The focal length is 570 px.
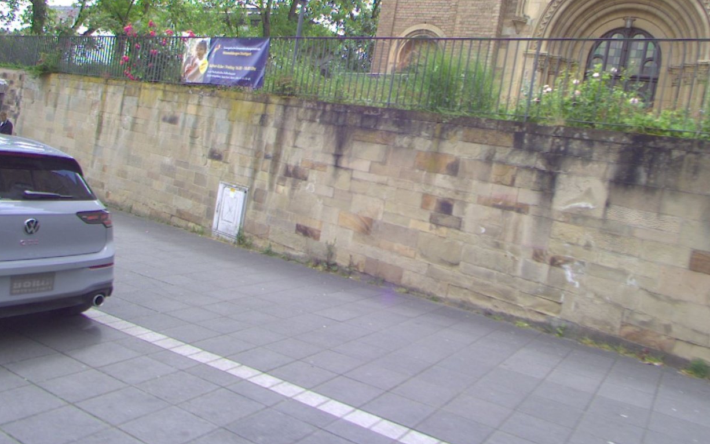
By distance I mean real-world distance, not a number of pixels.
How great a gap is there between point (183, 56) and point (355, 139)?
5.73 meters

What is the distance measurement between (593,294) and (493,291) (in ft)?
3.77

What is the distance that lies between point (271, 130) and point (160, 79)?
495cm

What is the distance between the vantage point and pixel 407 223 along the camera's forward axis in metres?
7.52

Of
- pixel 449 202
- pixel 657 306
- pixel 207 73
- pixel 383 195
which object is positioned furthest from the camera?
pixel 207 73

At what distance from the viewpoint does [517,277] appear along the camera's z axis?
21.4 ft

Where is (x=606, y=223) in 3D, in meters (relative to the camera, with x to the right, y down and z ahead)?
(2.62, 0.01, 5.89)

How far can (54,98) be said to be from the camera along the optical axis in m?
14.6

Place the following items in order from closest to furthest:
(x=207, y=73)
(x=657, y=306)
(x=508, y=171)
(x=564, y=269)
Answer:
(x=657, y=306) < (x=564, y=269) < (x=508, y=171) < (x=207, y=73)

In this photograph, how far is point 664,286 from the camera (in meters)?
5.54

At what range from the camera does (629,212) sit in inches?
227

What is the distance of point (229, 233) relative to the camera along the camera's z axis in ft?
32.2

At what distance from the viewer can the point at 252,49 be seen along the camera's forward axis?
997 centimetres

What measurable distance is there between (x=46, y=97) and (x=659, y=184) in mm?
14704

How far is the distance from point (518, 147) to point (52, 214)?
4.75m

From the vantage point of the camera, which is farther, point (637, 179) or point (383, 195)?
point (383, 195)

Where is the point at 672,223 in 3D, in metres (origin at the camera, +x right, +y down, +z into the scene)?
(3.09, 0.01, 5.50)

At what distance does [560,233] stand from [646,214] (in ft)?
2.91

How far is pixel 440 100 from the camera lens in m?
7.77

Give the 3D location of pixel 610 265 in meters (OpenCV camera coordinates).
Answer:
(2.64, 0.42, 5.87)

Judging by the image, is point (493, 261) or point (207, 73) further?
point (207, 73)

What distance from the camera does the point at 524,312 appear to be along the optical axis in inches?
254

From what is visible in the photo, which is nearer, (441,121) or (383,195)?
(441,121)
